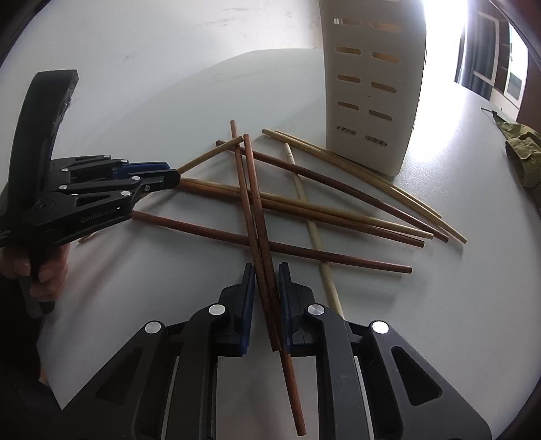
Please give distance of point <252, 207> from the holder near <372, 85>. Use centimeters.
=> 12.5 cm
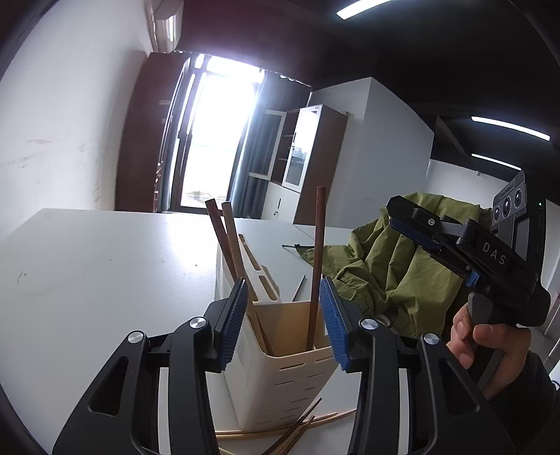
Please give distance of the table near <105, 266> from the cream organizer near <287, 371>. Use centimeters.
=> 44.7 cm
